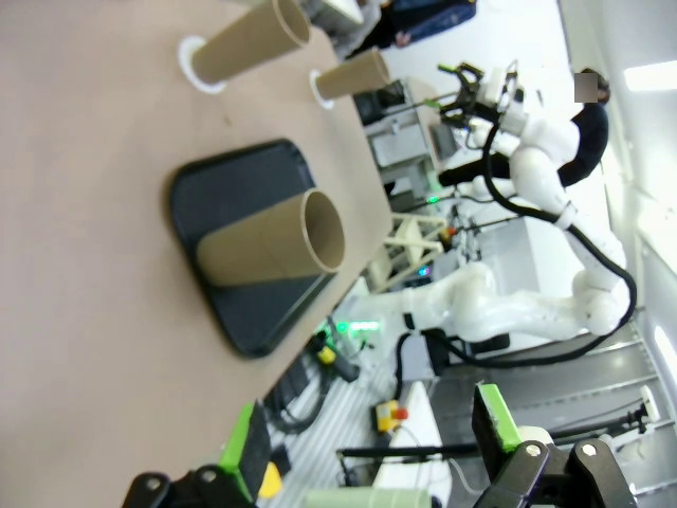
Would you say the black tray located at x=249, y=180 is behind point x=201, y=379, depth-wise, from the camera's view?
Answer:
Yes.
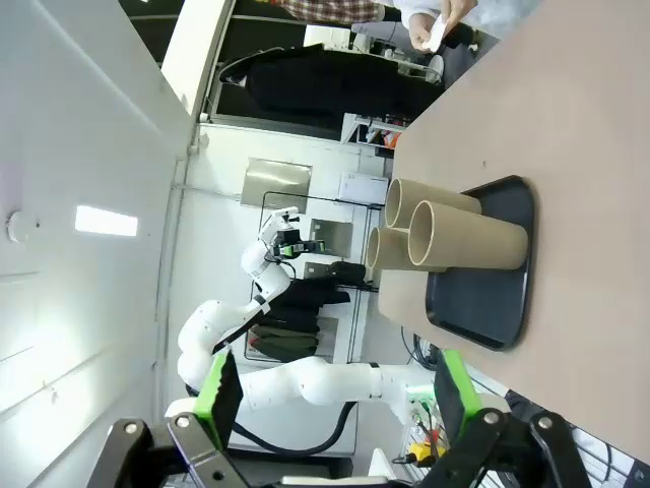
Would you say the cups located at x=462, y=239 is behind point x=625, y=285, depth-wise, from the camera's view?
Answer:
Yes.
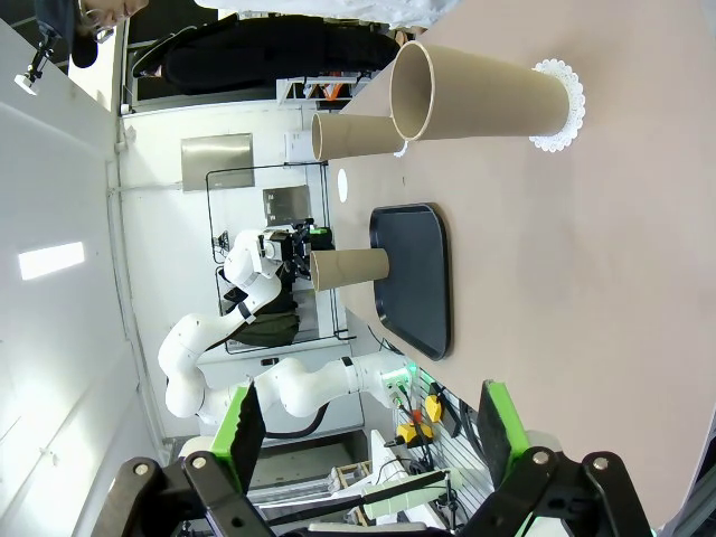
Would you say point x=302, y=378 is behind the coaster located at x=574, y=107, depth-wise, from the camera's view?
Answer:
Yes.
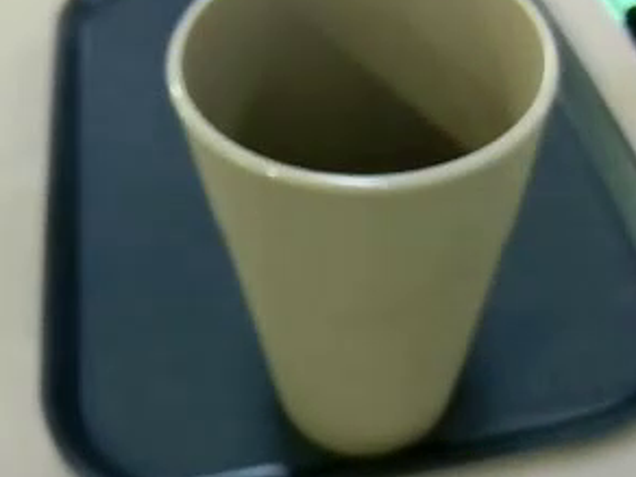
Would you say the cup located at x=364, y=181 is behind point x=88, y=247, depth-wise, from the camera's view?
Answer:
No.
